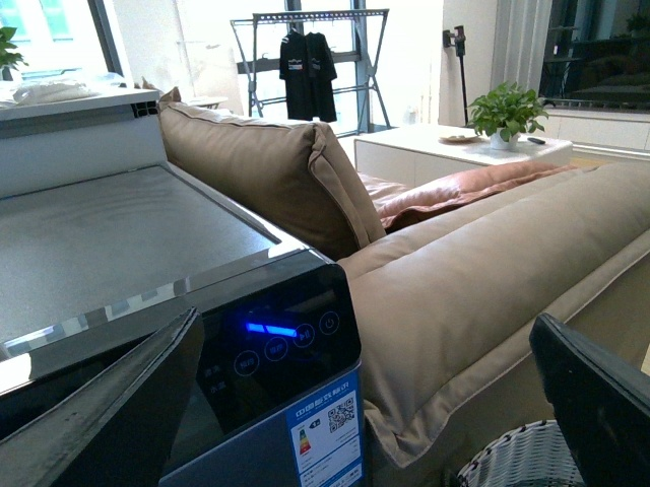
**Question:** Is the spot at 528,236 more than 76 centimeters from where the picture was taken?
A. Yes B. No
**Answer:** B

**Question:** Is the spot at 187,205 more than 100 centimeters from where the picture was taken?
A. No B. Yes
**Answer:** A

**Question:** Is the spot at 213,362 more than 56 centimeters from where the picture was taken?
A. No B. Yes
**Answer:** A

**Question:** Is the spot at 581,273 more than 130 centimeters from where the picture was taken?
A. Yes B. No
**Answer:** B

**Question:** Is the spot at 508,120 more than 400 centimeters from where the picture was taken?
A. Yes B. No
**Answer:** B

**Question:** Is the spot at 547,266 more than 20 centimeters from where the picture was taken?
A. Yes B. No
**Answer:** A

